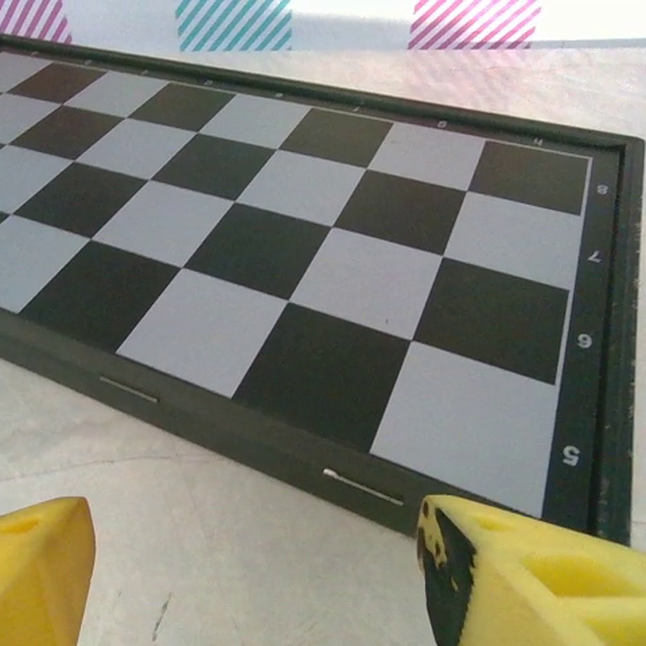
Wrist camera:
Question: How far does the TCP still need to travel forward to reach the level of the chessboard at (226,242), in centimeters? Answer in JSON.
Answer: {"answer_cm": 11.6}

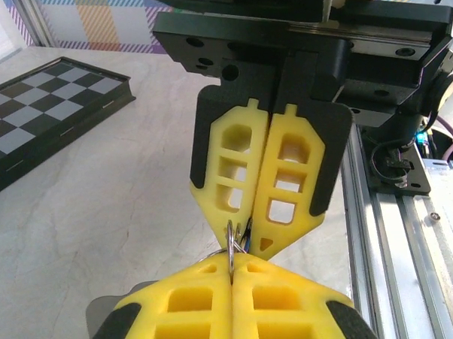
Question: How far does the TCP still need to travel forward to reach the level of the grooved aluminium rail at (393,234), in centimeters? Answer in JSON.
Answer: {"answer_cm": 18.0}

